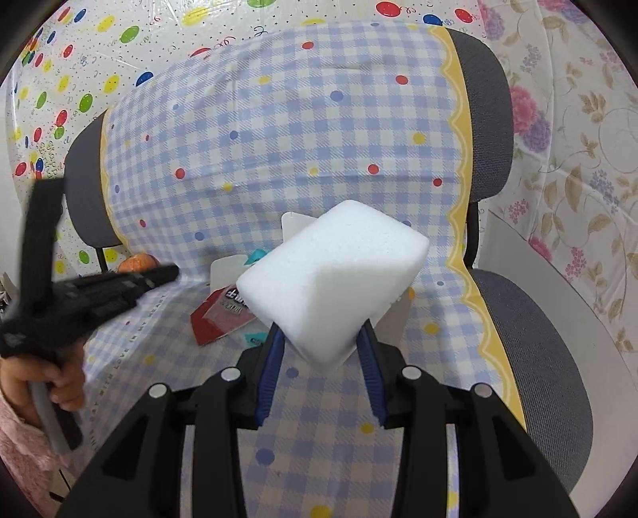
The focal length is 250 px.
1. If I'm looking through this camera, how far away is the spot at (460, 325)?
22.2 cm
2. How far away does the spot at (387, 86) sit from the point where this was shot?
22.1 cm
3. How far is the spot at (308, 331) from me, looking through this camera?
10.6 cm
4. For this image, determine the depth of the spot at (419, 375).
7.3 cm
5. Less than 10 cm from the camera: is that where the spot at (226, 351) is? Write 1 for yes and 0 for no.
0
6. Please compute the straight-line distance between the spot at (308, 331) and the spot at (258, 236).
25.1 cm
